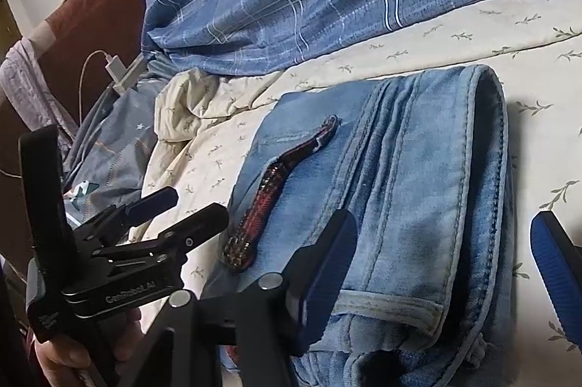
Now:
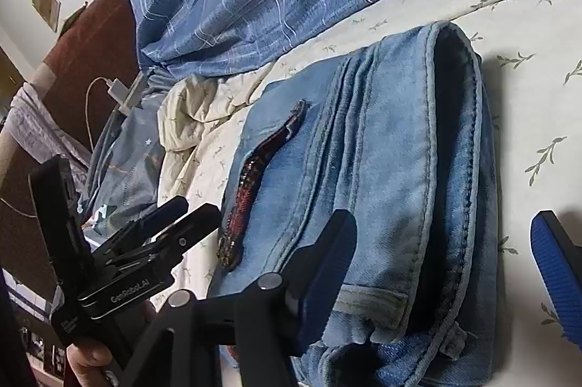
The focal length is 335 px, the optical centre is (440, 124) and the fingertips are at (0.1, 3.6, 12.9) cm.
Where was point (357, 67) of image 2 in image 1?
[396, 94]
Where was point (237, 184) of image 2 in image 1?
[255, 187]
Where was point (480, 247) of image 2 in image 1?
[501, 269]
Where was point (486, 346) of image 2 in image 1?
[501, 358]
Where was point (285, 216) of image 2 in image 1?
[308, 225]
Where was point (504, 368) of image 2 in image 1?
[512, 380]
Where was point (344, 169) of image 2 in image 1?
[376, 187]
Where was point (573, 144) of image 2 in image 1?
out of view
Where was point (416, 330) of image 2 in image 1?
[441, 340]
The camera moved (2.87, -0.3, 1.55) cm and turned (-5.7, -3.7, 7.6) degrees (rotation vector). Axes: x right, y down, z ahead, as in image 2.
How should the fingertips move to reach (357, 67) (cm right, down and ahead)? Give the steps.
Same point in image 1: (396, 94)
Lens distortion: small
Without the rotation = (396, 94) rotated by (5.7, 3.7, -7.6) degrees = (412, 65)
Disparity in x = 412 - 357 = 55 px
Pixels from centre = 412 - 440 = -28 px
Depth = (focal length · move right - pixels from centre · move ahead) / disparity = (335 · 2.87 - (-28) · 1.55) / 55 = (961.45 - (-43.4)) / 55 = 1004.85 / 55 = 18.3 cm
Right of the camera ≈ -4.6 cm
Down from the camera ≈ -3.3 cm
Offset = (right, down, depth) - fingertips = (-4.6, -3.3, 18.3) - (0.1, 3.6, 12.9) = (-4.7, -6.9, 5.4) cm
If I closed now, would that point be between the fingertips? no
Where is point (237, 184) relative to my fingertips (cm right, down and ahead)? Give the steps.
Same point in image 1: (255, 187)
Lens distortion: too large to triangulate
Depth ≈ 19.0 cm
Right of the camera ≈ -13.5 cm
Down from the camera ≈ 4.0 cm
Offset = (right, down, depth) - fingertips = (-13.5, 4.0, 19.0) - (0.1, 3.6, 12.9) = (-13.6, 0.4, 6.1) cm
If I closed now, would that point be between the fingertips? no
